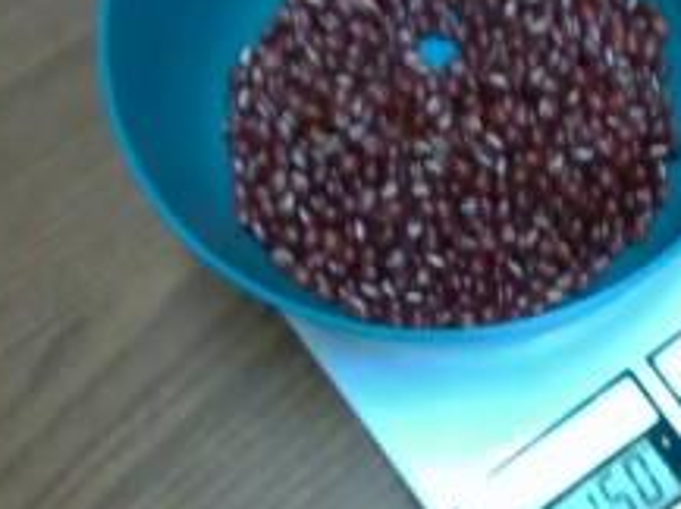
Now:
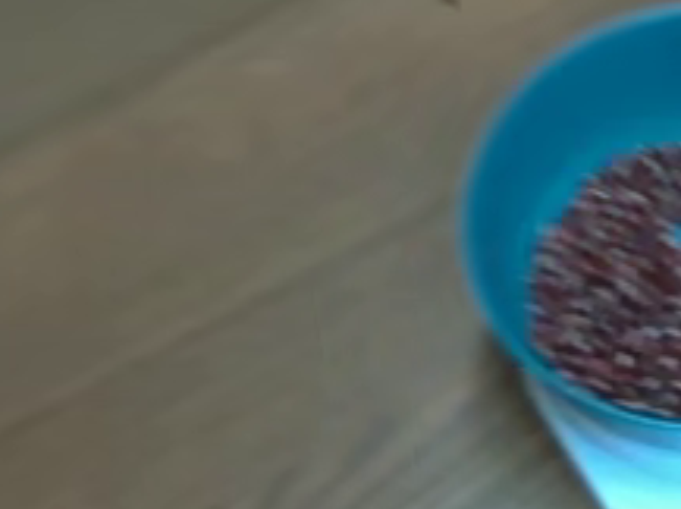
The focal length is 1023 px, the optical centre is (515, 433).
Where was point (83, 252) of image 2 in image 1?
out of view
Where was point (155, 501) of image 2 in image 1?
out of view
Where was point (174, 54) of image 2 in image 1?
out of view
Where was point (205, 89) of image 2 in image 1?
out of view
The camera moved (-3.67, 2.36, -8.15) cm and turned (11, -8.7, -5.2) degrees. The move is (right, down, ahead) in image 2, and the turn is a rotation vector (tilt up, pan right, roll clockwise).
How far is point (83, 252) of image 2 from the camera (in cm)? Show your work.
Match in image 1: out of view, so can't triangulate
Estimated depth: about 50.2 cm
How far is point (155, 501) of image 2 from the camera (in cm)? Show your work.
Match in image 1: out of view, so can't triangulate
Estimated depth: about 44.1 cm
